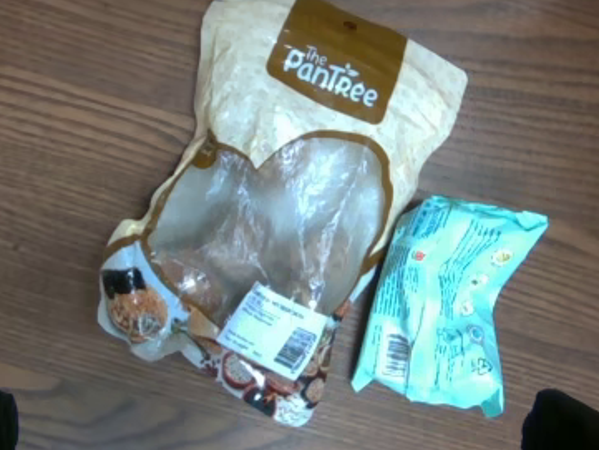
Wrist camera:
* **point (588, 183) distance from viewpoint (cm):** 34
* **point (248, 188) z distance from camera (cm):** 27
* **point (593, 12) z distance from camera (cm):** 34
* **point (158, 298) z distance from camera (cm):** 27
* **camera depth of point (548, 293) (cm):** 34
